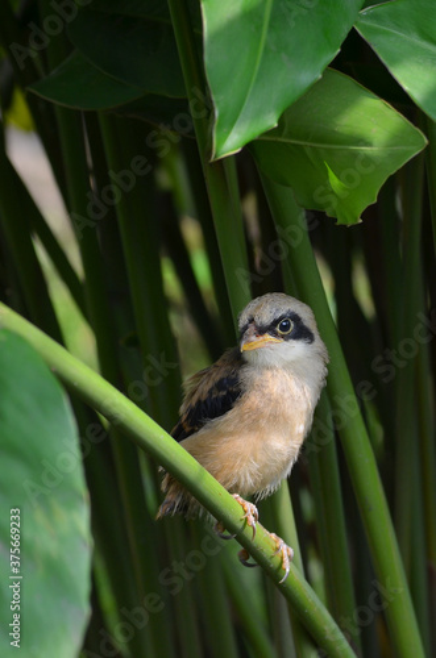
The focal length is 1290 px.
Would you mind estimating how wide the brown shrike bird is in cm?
approx. 6.5 centimeters
